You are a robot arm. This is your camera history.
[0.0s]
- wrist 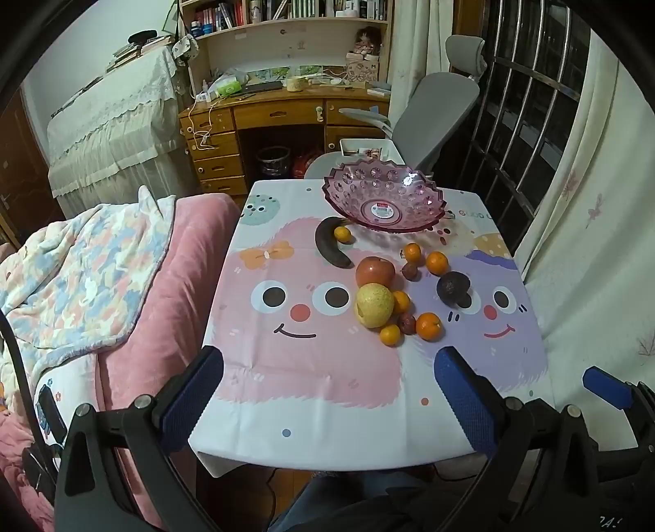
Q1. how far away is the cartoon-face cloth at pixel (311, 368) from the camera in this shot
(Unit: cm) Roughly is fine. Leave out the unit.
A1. 37

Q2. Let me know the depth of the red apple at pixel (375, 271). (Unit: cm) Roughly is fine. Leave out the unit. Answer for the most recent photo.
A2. 41

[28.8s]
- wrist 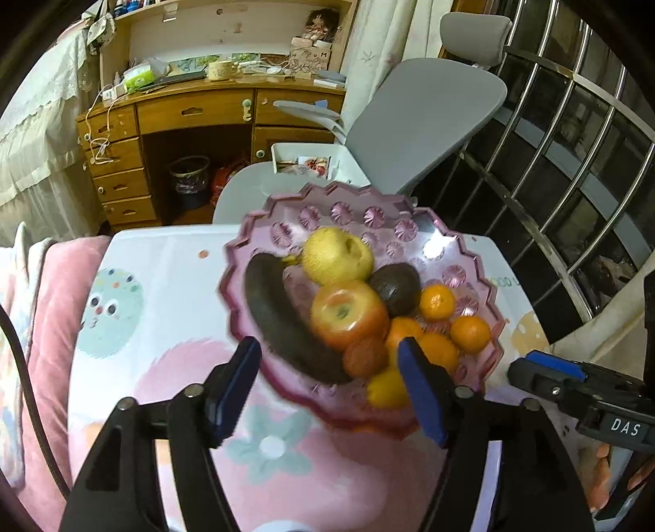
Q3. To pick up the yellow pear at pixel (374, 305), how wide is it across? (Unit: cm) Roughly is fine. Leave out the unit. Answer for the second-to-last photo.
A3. 6

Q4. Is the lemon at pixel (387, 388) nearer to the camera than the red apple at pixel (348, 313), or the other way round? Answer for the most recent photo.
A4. lemon

